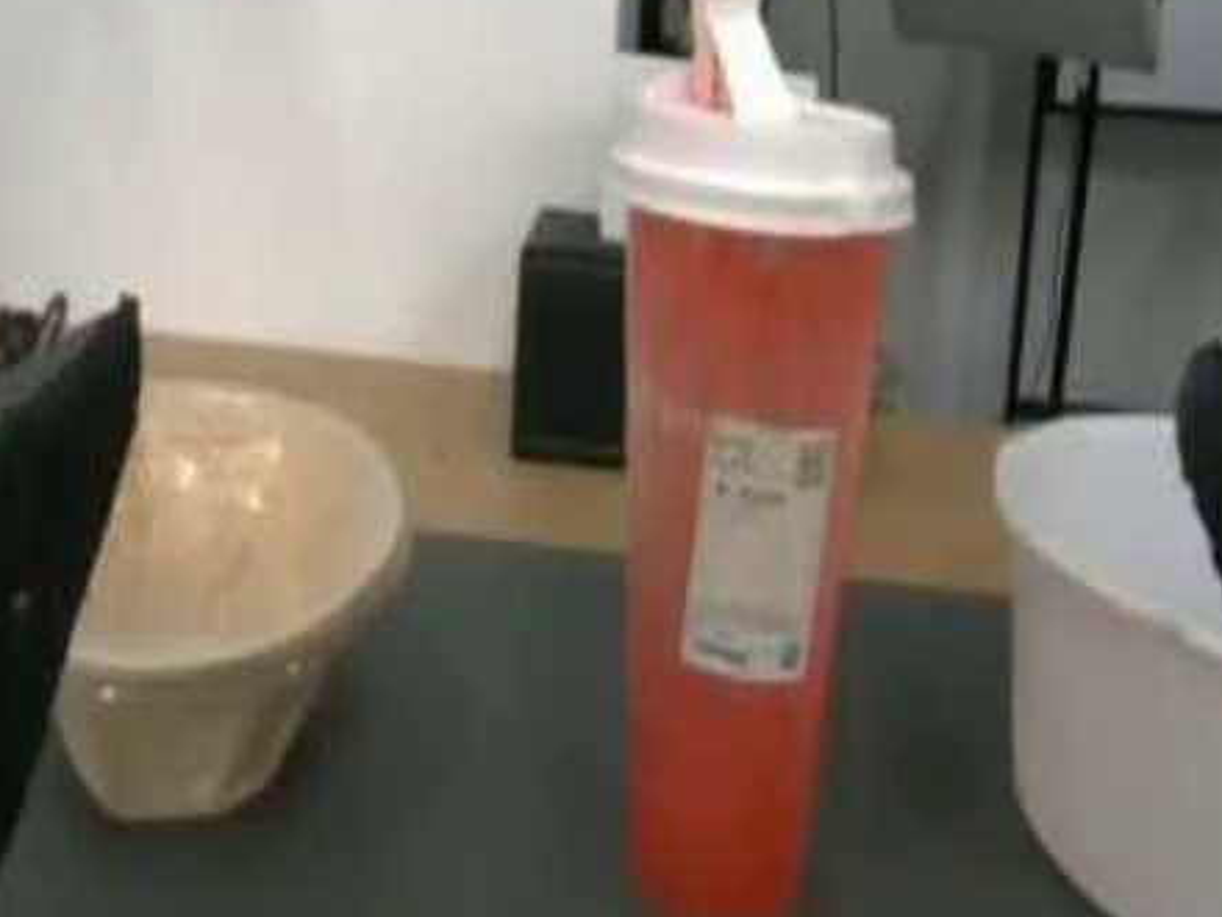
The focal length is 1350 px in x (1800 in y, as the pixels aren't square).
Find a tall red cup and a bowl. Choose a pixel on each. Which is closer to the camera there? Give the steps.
Tall red cup: pixel (762, 223), depth ≈ 35.8 cm
Bowl: pixel (262, 534), depth ≈ 55.0 cm
Depths: 35.8 < 55.0
Answer: tall red cup
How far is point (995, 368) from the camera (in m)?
3.091
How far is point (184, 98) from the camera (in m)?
0.941
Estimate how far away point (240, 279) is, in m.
0.956
